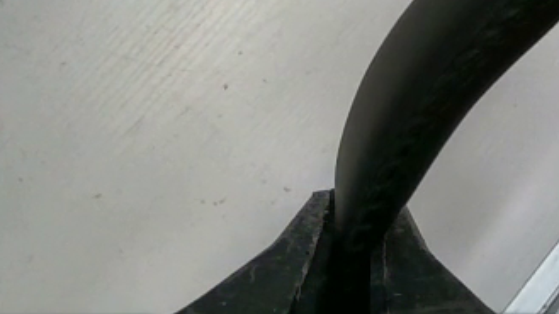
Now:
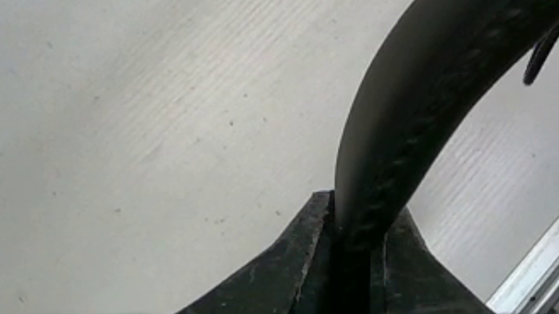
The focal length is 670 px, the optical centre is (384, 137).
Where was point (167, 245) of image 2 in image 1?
[159, 233]
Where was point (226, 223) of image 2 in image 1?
[227, 204]
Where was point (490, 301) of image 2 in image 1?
[534, 274]
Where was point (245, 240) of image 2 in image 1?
[250, 222]
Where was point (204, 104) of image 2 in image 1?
[192, 65]
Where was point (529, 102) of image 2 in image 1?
out of view
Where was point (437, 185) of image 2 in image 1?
[469, 148]
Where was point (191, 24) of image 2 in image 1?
out of view
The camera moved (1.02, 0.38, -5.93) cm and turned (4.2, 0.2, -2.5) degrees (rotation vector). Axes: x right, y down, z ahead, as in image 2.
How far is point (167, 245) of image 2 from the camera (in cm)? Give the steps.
Match in image 1: (159, 233)
Lens distortion: small
Corrected for the turn = (159, 233) rotated by (-4.2, -0.2, 2.5) degrees = (148, 274)
Shift in y = 274 − 245 = 29 px
Pixels from centre = 274 − 137 = 137 px
Depth = (focal length × move down − pixels from centre × move ahead) / shift = (670 × 0.38 − 137 × (-5.93)) / 29 = (254.6 − (-812.41)) / 29 = 1067.01 / 29 = 36.8 cm
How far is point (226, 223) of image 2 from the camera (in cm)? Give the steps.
Match in image 1: (227, 204)
Lens distortion: small
Corrected for the turn = (227, 204) rotated by (-4.2, -0.2, 2.5) degrees = (219, 247)
Shift in y = 247 − 223 = 24 px
Pixels from centre = 247 − 137 = 110 px
Depth = (focal length × move down − pixels from centre × move ahead) / shift = (670 × 0.38 − 110 × (-5.93)) / 24 = (254.6 − (-652.3)) / 24 = 906.9 / 24 = 37.8 cm
